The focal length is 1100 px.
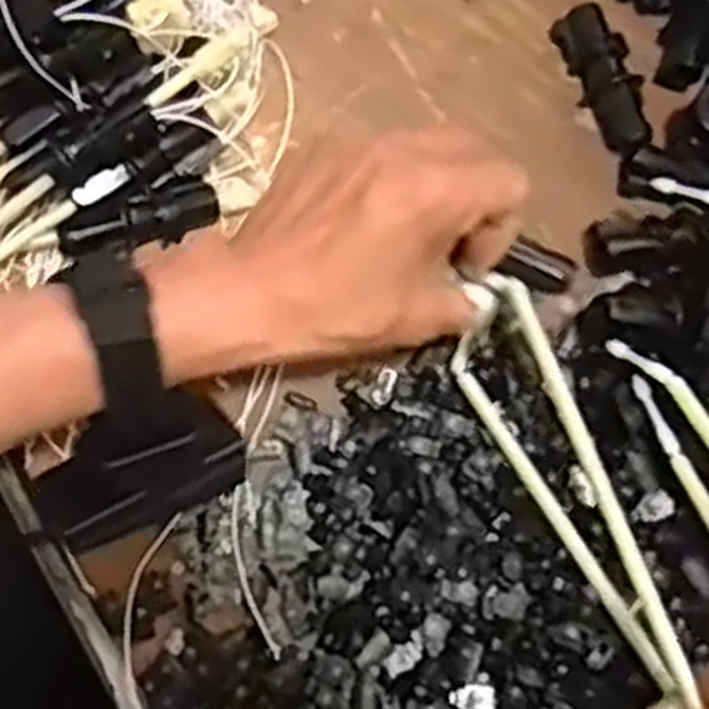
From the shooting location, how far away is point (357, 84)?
480 mm

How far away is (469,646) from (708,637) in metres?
0.090

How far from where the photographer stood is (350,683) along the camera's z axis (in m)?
0.429

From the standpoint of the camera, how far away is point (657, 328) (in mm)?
432

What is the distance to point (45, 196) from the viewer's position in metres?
0.423

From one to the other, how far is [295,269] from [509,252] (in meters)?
0.098

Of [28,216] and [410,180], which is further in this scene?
[28,216]

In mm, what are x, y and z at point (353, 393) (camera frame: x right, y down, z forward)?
(-1, 15, 450)

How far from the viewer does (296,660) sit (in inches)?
16.57

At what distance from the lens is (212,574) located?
42.7 cm

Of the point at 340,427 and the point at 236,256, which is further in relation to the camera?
the point at 340,427

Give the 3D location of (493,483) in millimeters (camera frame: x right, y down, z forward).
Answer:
(52, 48, 438)

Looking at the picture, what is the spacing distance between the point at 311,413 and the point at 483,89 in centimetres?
16.5

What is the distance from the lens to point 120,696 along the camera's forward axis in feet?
1.337

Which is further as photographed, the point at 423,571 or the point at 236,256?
the point at 423,571

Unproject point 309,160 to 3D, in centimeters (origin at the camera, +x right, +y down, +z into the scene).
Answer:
(-1.6, -7.0, 39.2)

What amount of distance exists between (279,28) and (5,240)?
6.15 inches

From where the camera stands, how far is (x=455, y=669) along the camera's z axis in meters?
0.423

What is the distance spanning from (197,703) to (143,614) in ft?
0.124

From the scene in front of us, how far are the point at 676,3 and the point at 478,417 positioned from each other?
202 millimetres

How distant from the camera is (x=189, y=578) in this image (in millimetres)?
427
